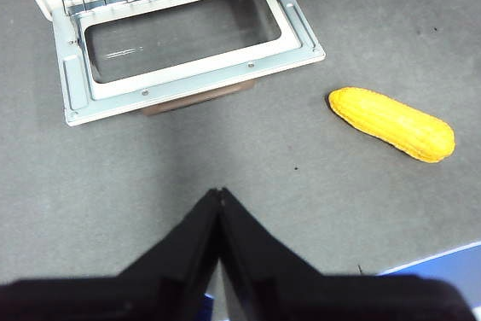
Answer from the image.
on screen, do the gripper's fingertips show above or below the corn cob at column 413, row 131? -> below
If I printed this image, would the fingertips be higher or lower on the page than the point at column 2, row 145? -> lower
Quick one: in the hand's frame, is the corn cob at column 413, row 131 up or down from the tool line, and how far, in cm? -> down: 7.8
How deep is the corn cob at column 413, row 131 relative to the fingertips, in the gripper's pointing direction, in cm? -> 26.9
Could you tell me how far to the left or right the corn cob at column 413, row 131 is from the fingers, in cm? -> right: 20.1
